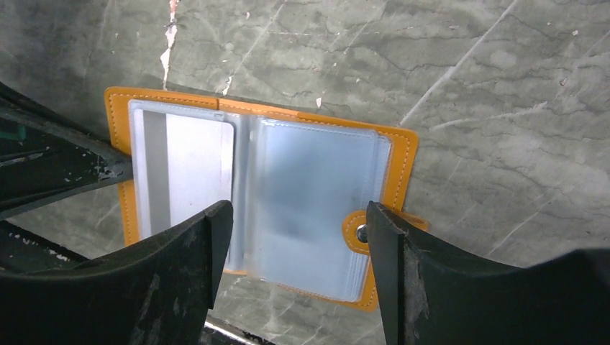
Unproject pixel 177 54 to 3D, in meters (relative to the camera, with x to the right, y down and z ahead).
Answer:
(-0.069, -0.061, 0.161)

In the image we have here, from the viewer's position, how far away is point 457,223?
0.509ft

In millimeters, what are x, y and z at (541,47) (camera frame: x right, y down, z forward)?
(93, -50, 125)

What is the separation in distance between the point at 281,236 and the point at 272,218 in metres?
0.012

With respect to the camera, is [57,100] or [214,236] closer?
[214,236]

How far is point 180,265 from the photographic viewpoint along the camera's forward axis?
9.3 cm

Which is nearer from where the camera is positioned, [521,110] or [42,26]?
[521,110]

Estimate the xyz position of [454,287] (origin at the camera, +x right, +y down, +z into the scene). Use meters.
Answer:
(0.028, 0.023, 0.061)

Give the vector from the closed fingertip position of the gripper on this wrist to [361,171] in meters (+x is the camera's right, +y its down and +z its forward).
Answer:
(0.031, -0.018, 0.005)

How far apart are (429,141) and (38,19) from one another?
0.729ft

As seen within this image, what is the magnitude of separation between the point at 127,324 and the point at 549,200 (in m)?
0.168

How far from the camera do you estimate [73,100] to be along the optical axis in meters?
0.186

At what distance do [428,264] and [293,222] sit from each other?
0.329 ft

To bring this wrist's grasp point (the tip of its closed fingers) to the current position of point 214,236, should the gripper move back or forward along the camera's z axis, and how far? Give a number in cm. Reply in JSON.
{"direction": "back", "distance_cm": 2.4}

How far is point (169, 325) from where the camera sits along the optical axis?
8.5 centimetres

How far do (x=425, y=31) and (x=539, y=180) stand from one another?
0.278ft

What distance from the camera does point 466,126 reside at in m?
0.140

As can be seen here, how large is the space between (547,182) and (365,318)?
0.121 m

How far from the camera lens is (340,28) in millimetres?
140

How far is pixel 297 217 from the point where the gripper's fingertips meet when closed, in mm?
18

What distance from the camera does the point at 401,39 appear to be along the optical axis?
0.445ft

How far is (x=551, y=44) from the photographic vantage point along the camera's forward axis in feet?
0.406

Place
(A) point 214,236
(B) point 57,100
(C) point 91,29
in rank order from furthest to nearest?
1. (B) point 57,100
2. (C) point 91,29
3. (A) point 214,236

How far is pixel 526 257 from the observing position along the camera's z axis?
0.153 metres

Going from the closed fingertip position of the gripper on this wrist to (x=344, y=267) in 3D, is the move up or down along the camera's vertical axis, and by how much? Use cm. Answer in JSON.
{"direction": "down", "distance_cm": 3.3}

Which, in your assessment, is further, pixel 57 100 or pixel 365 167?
pixel 57 100

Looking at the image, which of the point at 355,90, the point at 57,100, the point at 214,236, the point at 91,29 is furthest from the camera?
the point at 57,100
